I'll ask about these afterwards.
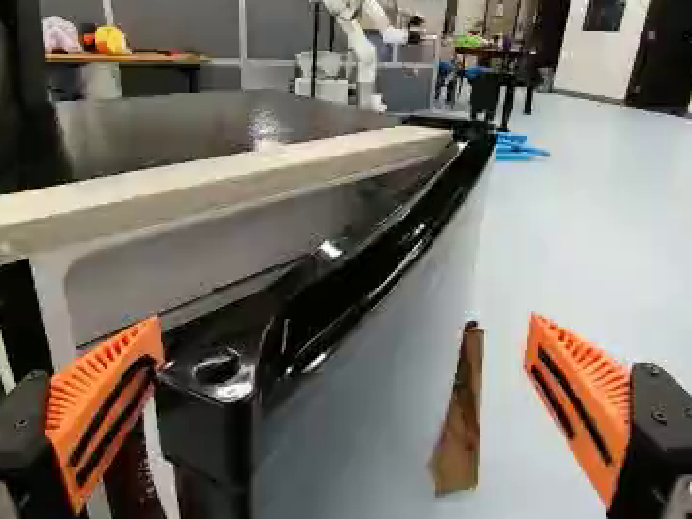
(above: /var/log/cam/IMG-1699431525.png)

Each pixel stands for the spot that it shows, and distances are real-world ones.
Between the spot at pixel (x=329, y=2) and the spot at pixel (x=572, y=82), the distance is 5.74m.
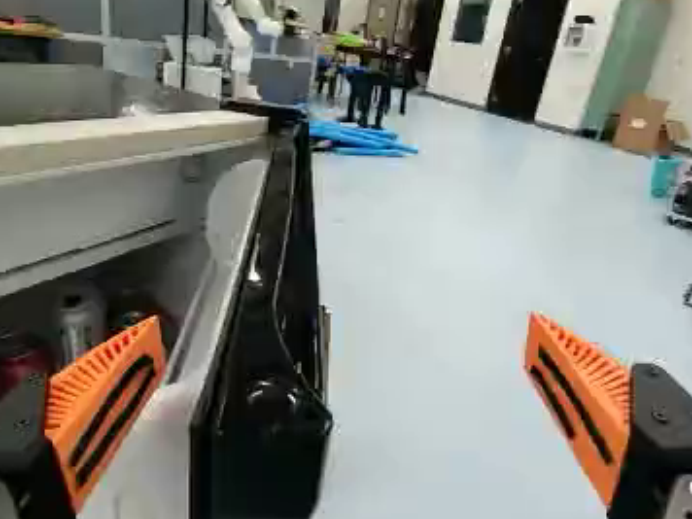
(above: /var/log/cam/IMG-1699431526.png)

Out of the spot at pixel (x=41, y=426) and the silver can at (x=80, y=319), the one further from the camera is the silver can at (x=80, y=319).
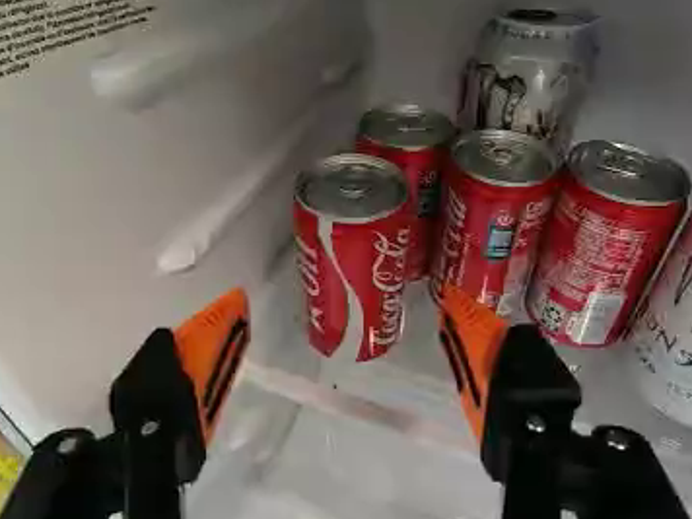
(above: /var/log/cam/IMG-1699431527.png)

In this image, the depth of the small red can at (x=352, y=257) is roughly 0.21m.
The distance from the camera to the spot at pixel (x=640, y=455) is 0.12m.
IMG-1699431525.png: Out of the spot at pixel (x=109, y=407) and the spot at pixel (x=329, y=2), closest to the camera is the spot at pixel (x=109, y=407).
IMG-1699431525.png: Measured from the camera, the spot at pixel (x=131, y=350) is 0.15m away.
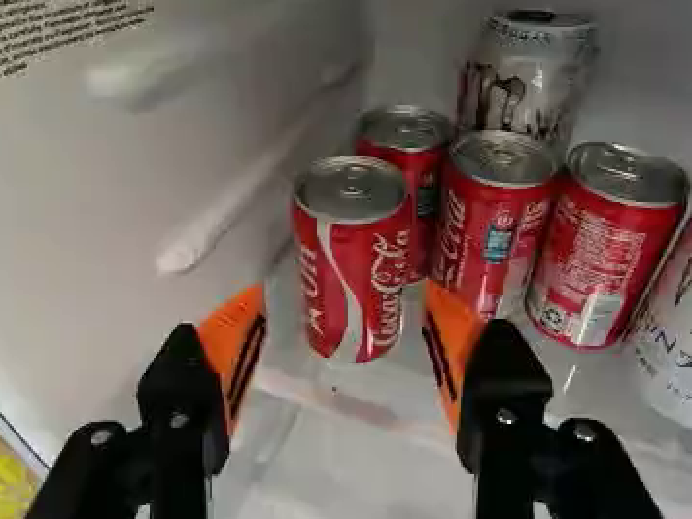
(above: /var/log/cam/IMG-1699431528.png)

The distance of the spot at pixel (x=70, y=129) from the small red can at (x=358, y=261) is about 0.12m.
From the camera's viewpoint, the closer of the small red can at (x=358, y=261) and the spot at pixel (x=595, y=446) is the spot at pixel (x=595, y=446).
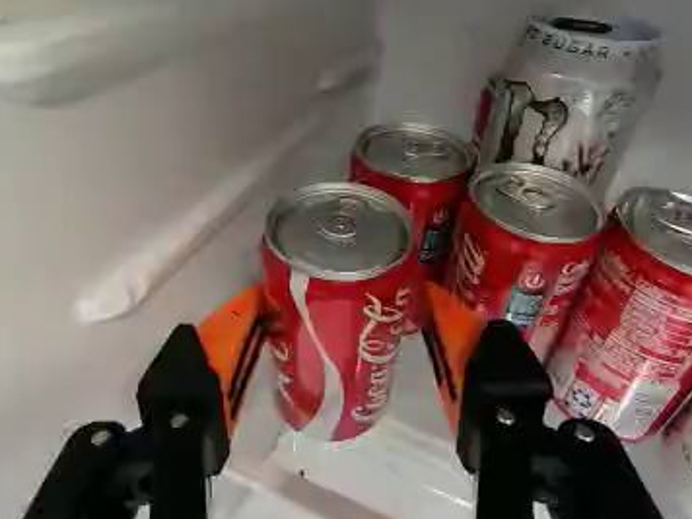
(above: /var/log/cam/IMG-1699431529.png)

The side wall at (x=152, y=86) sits 0.15m from the camera.
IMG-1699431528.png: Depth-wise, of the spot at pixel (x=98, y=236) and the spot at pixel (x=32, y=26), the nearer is the spot at pixel (x=32, y=26).
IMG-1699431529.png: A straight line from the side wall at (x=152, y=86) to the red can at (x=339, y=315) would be 0.10m long.
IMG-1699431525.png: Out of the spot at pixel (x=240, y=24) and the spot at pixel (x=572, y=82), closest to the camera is the spot at pixel (x=240, y=24).
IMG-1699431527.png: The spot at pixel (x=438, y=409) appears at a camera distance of 0.25m.
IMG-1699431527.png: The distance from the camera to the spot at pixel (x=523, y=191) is 0.22m.
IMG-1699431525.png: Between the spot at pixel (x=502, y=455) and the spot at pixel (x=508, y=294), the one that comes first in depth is the spot at pixel (x=502, y=455).
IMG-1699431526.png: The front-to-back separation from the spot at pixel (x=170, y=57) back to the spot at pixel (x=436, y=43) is 4.78m.
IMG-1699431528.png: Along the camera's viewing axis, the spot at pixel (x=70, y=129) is 0.15m out.
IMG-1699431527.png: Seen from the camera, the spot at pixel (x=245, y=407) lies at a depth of 0.32m.
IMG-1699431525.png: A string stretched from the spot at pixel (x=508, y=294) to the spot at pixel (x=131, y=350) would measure 1.80m.
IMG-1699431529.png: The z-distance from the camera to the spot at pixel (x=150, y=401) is 0.12m.
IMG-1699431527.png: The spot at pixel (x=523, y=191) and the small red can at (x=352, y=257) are 0.09m apart.
